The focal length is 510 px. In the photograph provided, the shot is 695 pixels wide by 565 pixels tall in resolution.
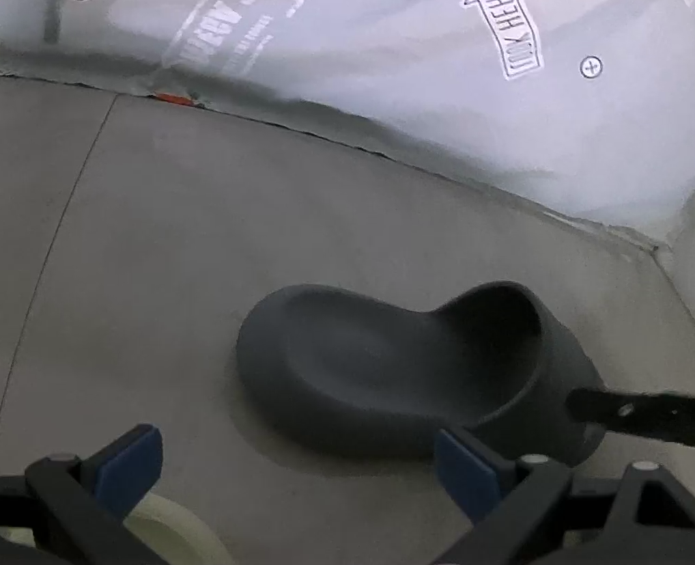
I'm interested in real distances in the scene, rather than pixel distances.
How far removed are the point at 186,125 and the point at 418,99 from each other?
244 mm

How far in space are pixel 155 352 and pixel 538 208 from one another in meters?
0.526

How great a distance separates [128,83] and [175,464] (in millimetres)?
373

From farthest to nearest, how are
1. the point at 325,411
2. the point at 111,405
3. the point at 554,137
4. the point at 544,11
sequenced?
the point at 554,137, the point at 544,11, the point at 325,411, the point at 111,405

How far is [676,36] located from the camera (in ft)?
1.503

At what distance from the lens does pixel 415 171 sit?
21.53 inches

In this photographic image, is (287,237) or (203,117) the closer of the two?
(287,237)

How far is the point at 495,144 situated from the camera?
561 mm

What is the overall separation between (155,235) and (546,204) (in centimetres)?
50.8

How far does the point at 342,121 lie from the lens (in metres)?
0.520

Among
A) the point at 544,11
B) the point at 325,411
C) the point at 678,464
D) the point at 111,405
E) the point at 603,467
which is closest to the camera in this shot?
the point at 111,405

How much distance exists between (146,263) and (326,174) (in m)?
0.212

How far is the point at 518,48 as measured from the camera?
1.558ft

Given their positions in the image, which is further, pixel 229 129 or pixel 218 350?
pixel 229 129

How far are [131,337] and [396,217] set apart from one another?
0.274 meters

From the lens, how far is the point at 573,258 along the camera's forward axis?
577 mm

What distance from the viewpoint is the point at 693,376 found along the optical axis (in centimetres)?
53.8

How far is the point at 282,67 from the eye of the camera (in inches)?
18.67

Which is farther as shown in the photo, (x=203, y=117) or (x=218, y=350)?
(x=203, y=117)

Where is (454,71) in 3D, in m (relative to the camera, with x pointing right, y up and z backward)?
(0.115, 0.221, -0.492)

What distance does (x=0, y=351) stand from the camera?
0.216m

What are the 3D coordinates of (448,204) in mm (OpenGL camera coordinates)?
(107, 82, -524)

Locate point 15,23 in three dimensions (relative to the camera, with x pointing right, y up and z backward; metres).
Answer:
(-0.311, 0.255, -0.362)
